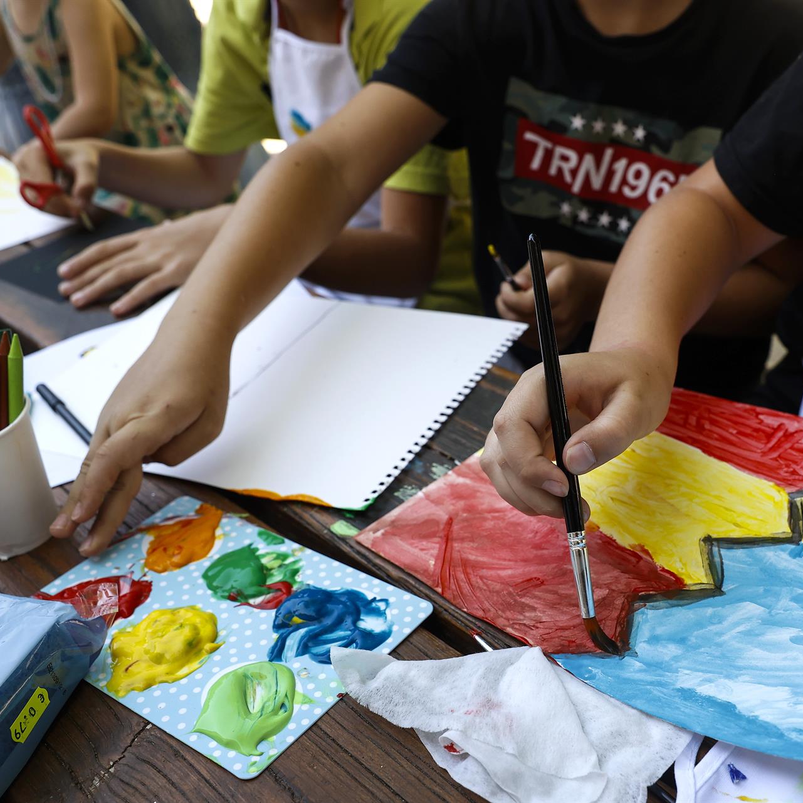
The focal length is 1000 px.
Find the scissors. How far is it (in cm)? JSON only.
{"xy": [55, 162], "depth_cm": 89.3}
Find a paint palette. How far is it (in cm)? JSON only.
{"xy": [230, 630], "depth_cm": 43.9}
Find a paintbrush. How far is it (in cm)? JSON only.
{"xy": [561, 440], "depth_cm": 44.0}
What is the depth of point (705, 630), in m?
0.416
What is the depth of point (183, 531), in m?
0.500
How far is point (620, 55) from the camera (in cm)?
70.2
